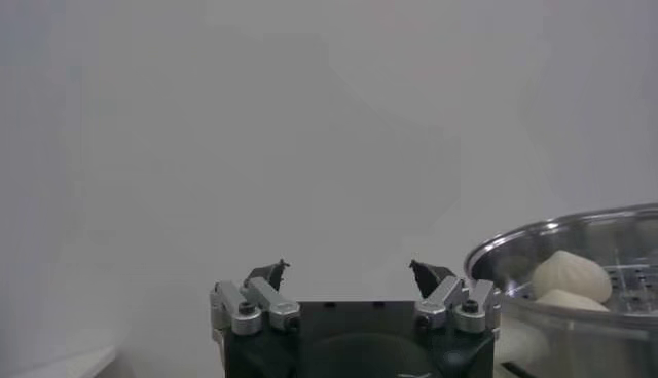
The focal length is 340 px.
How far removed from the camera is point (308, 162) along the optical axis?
0.614 m

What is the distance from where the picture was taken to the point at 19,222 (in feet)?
1.976

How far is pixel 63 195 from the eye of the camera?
600 millimetres

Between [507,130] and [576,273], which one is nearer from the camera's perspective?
[576,273]

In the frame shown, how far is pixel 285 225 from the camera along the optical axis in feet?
2.039

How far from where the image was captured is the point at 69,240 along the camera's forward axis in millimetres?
607

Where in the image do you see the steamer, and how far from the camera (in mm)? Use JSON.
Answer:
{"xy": [536, 257], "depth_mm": 420}

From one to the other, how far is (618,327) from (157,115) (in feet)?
2.158

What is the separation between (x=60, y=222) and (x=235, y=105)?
38.2 cm

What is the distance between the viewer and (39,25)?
0.576 m

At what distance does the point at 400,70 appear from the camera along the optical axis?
608mm

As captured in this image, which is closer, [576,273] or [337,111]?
[576,273]

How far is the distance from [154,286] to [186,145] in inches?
10.46

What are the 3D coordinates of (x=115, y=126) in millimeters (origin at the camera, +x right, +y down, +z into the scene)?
(-380, -112, 593)

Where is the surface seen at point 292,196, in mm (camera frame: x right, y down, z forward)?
(-69, 11, 618)

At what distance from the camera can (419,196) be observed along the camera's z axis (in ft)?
2.063

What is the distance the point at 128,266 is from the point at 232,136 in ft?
1.008
